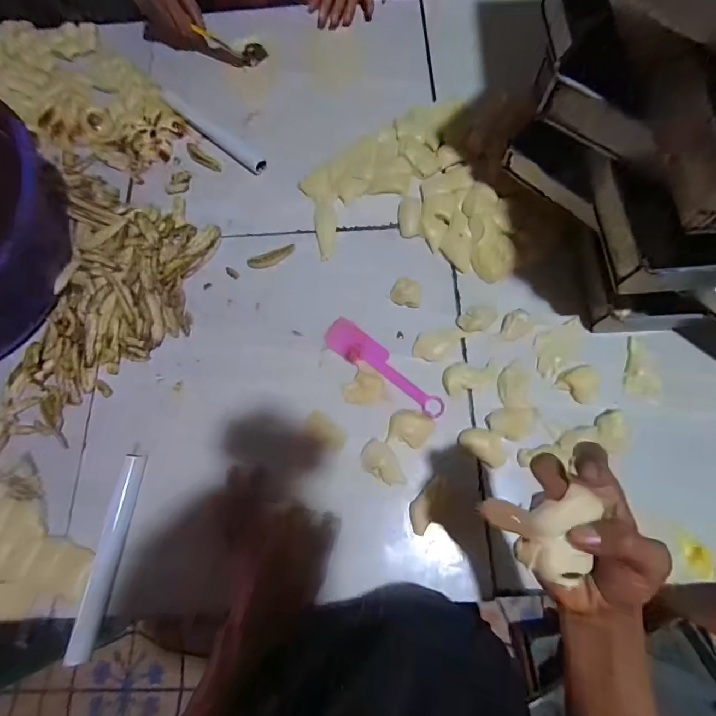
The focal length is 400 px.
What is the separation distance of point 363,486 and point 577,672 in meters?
0.258

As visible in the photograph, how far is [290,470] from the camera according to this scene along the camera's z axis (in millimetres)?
472

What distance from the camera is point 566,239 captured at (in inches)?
21.84

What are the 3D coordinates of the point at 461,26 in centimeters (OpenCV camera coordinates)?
(18.2, -58.7, 70.3)

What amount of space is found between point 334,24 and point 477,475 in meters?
0.809

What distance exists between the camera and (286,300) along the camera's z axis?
0.562 meters

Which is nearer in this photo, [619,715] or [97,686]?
[619,715]

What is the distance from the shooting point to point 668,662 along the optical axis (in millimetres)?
1002

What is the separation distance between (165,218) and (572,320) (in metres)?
0.603

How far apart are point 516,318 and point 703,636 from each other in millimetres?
1041

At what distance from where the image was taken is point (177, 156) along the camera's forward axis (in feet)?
2.103

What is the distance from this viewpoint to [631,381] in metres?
0.506

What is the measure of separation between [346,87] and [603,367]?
691 millimetres

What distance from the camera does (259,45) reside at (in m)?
0.705

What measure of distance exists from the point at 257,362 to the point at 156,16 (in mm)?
614

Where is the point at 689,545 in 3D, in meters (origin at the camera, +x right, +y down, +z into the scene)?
(0.377, 0.213, 0.452)

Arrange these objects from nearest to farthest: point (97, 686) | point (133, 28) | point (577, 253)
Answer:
point (577, 253) < point (133, 28) < point (97, 686)

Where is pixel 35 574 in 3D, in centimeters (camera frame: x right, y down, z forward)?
(-37.0, 24.8, 45.5)

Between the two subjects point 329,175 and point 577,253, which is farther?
point 329,175

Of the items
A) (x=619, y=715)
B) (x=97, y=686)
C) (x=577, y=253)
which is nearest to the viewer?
(x=619, y=715)

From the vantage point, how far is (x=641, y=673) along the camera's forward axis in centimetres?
26.9

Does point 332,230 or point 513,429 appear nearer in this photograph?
point 513,429

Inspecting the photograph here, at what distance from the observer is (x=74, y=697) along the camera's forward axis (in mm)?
1207
